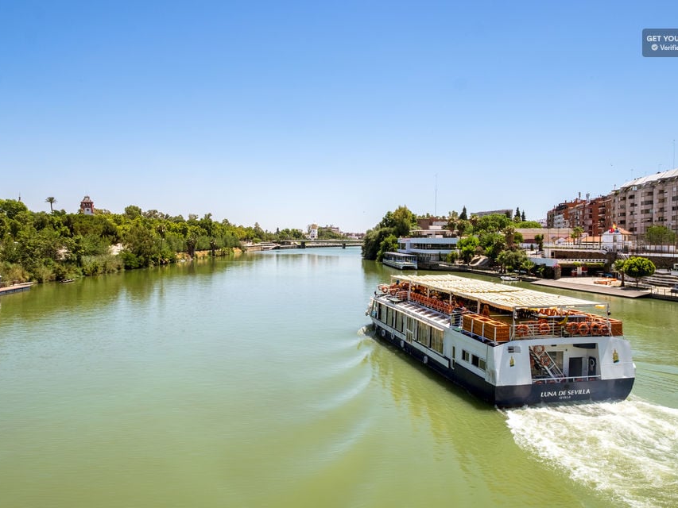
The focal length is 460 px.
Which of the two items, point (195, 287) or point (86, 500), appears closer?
point (86, 500)

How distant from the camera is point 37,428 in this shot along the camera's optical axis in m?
15.1

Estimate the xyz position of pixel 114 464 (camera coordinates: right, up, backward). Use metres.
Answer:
(-6.31, -5.94, -12.86)

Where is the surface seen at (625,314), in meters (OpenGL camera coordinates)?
(21.43, -4.57, -34.86)

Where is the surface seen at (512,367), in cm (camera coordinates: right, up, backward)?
(571, -377, -1528)

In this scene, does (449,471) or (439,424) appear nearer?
(449,471)

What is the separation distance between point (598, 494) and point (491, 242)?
2718 inches

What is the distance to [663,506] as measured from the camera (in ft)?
34.5

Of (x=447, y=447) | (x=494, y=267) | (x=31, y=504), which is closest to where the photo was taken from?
(x=31, y=504)

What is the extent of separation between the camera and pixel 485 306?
1956 cm

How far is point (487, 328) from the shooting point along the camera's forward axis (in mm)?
15812

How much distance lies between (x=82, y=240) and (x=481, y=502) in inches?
2672

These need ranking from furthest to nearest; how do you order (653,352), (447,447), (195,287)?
1. (195,287)
2. (653,352)
3. (447,447)

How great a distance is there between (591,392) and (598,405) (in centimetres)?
48

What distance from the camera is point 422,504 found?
36.4ft

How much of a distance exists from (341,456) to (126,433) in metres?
7.04

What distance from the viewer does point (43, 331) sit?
2891 centimetres

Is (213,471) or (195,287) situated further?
(195,287)

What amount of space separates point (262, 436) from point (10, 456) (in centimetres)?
728

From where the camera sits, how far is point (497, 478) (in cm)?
1224

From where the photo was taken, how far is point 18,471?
1252cm

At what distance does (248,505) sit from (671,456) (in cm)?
1120

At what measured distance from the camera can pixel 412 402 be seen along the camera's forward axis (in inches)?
680
